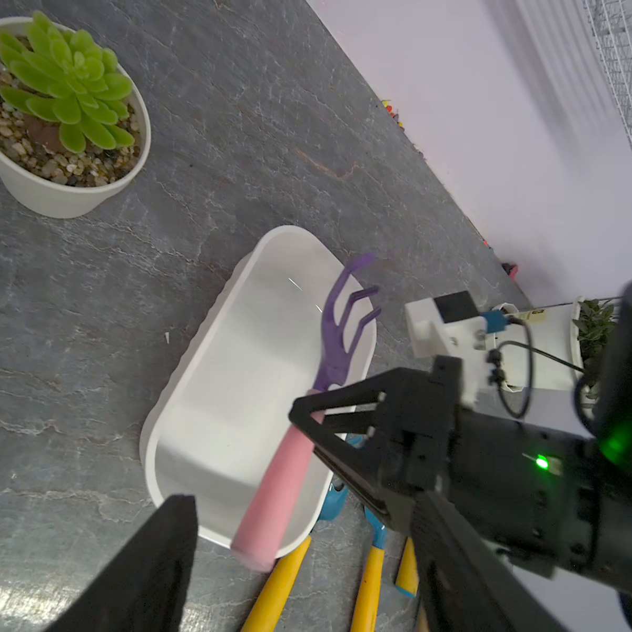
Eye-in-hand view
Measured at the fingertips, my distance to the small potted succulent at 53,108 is 0.202 m.
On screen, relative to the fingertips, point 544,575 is lower.
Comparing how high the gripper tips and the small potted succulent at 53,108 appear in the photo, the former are lower.
